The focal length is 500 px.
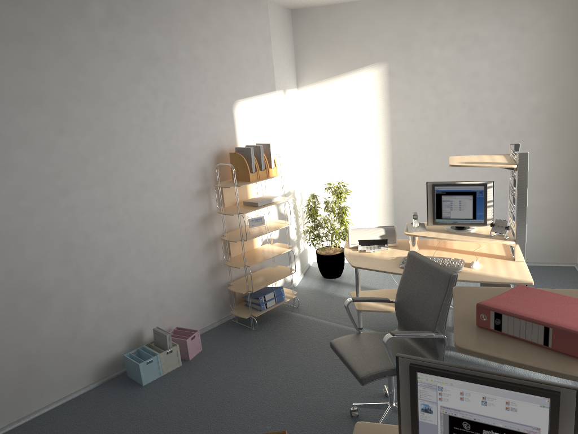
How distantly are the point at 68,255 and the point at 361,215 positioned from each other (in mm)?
3416

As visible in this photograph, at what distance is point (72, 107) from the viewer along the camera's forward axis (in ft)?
12.0

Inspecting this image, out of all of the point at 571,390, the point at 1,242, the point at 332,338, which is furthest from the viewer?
the point at 332,338

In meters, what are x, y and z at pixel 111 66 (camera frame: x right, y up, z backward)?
(-1.36, 1.15, -3.83)

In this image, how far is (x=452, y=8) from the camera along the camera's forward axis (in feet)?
16.9

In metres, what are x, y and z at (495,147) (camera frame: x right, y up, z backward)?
(2.23, 0.75, -5.39)

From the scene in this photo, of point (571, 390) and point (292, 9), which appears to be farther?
point (292, 9)

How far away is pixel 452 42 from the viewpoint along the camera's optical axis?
206 inches

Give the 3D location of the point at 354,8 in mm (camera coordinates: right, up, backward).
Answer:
(712, 2253, -5422)

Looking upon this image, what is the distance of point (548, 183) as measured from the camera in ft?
17.5

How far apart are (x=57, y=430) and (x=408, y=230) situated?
3.07 m

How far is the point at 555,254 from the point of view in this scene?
5.51m

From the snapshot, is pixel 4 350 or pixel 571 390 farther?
pixel 4 350

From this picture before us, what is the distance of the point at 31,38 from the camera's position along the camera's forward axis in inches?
134

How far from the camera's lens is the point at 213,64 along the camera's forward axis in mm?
4510

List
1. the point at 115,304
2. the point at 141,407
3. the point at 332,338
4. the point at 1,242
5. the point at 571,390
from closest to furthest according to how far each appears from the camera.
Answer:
the point at 571,390 → the point at 1,242 → the point at 141,407 → the point at 115,304 → the point at 332,338

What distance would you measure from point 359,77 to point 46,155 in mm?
3428

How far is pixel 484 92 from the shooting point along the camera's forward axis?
5.28 meters

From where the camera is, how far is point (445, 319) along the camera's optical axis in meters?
2.95

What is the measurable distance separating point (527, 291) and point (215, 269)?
3588 millimetres

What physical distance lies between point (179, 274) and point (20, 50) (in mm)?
2153

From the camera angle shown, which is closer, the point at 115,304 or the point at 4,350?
the point at 4,350

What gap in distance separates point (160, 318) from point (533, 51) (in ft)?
14.6
